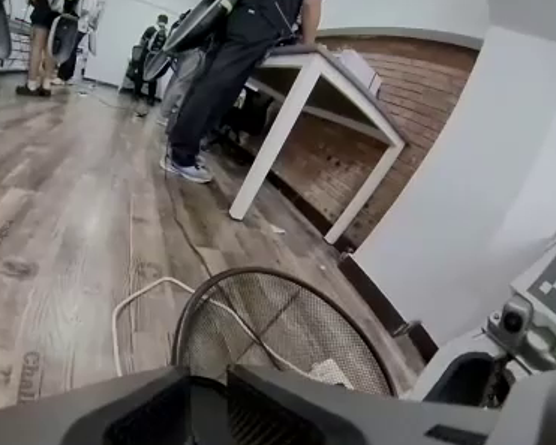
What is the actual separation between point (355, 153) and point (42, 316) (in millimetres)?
1721

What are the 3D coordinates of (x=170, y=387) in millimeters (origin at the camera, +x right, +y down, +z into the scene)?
(-38, 64, 66)

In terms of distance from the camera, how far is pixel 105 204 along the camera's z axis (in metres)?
0.586

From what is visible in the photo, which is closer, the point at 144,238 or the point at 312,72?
the point at 144,238

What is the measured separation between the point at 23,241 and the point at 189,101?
3.177 ft

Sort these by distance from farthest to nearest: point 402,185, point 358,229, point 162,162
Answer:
point 358,229
point 402,185
point 162,162

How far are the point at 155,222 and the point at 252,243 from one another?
0.400 metres

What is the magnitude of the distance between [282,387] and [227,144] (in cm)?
251.5

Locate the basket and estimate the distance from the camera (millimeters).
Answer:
(288, 318), 637 millimeters

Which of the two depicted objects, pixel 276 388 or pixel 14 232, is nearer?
pixel 276 388

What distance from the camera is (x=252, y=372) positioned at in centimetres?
8.6

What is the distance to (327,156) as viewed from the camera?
1.720 meters

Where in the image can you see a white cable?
(114, 318)

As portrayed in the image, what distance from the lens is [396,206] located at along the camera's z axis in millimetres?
1106

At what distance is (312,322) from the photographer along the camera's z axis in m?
0.687

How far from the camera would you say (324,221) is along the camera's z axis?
1615mm

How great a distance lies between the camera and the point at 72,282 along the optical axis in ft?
1.048

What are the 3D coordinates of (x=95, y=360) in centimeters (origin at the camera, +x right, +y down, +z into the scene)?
(-28.2, 22.4, 24.0)

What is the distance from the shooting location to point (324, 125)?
1788 mm
